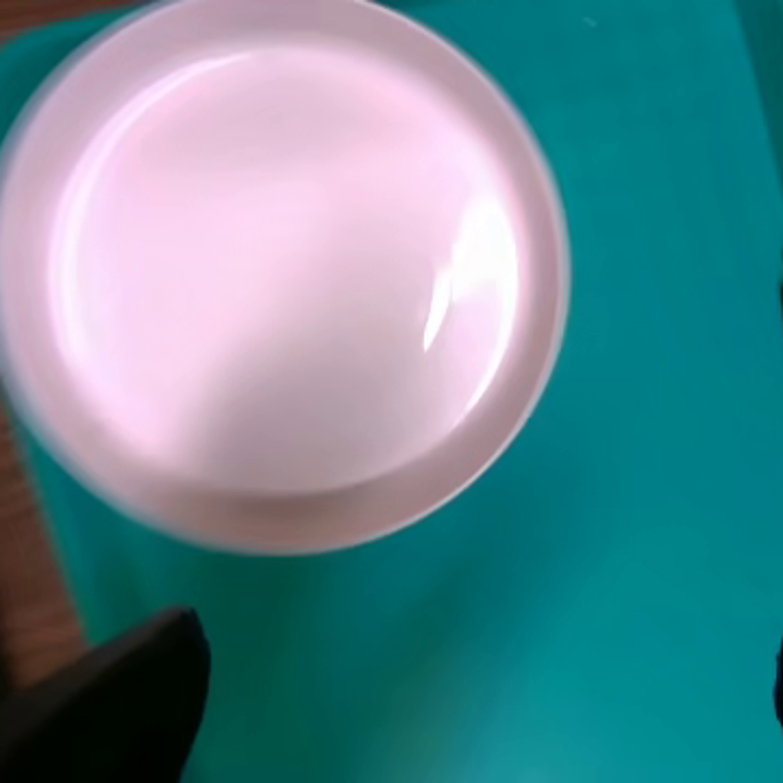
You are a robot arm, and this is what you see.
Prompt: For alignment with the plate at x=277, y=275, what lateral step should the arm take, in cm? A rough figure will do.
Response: Close to 8 centimetres to the left.

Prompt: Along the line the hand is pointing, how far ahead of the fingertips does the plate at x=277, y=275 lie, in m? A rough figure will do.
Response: Roughly 0.18 metres ahead of the tips.

